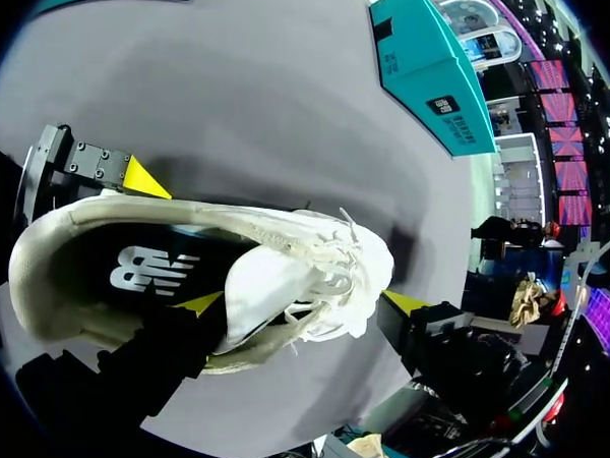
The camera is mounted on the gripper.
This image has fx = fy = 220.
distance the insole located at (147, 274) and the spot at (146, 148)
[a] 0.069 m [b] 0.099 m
[b] 0.099 m

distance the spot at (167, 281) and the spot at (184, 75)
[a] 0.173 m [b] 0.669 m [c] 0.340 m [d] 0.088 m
[a] 0.173 m

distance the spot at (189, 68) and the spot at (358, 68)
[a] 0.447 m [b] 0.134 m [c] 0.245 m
[c] 0.245 m

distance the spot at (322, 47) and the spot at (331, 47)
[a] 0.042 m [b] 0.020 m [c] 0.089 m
[b] 0.020 m

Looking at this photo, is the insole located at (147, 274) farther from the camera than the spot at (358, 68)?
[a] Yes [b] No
[b] No

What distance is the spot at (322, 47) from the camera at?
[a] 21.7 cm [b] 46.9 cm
[a] 21.7 cm

